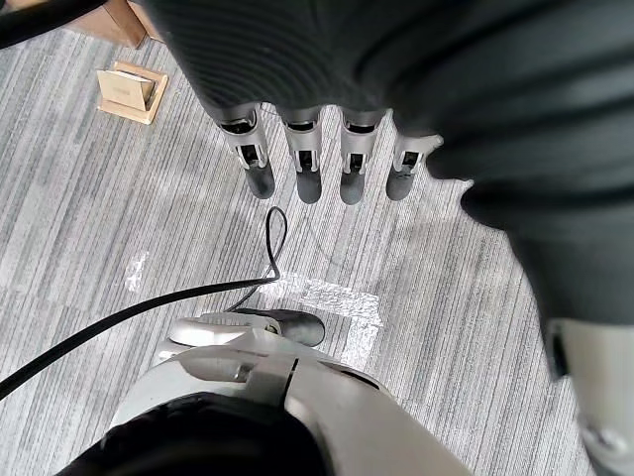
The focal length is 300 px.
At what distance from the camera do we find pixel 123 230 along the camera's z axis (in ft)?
1.879

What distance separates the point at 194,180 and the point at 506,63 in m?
0.609

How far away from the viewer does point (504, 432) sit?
57.9cm

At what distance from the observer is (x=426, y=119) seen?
6.2cm

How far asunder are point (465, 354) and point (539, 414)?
0.194m

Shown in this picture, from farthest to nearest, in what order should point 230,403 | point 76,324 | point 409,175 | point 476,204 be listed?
point 76,324 > point 409,175 > point 230,403 > point 476,204

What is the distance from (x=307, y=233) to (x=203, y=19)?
524mm

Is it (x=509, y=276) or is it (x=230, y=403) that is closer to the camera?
(x=230, y=403)

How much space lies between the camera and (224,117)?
101 mm

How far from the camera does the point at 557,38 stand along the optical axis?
4.1 cm

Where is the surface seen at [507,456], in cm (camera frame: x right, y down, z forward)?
(35.7, 41.0, 57.7)

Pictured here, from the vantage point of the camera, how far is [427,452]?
4.71 inches

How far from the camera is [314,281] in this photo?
0.578m

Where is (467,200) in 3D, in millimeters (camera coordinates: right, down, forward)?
(35, -12, 74)

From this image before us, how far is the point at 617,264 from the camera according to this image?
6.2 centimetres

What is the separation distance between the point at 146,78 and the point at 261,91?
0.669 meters

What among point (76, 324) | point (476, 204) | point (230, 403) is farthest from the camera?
point (76, 324)

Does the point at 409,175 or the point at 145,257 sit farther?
the point at 145,257

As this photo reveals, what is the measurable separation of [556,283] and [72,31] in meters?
0.888

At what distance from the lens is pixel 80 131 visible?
579 millimetres

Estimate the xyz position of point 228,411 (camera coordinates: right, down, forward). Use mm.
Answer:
(-39, 66, 120)

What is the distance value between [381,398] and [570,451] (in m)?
0.727

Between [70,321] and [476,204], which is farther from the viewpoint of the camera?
[70,321]
